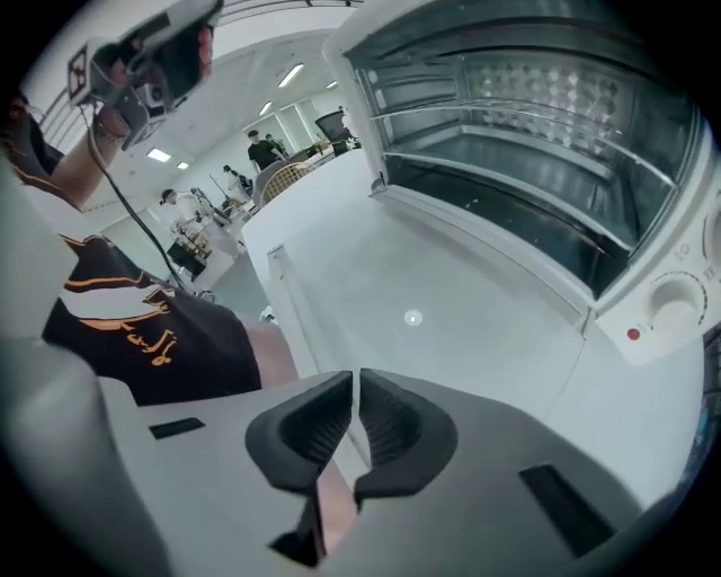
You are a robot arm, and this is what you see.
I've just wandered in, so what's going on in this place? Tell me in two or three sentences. A gripper with black fingertips is in front of a small white countertop oven whose door is hanging open. Someone in black shorts with orange lettering stands to the left with a handheld device. Behind them is a bright room with ceiling lights, cluttered tables and a few other people.
I want the one farther from the camera, the slim pale handle bar at (295, 303) or the point at (498, 245). slim pale handle bar at (295, 303)
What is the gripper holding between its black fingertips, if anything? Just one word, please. Nothing
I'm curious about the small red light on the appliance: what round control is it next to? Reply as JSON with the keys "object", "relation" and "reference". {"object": "small red light", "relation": "next to", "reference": "white knob"}
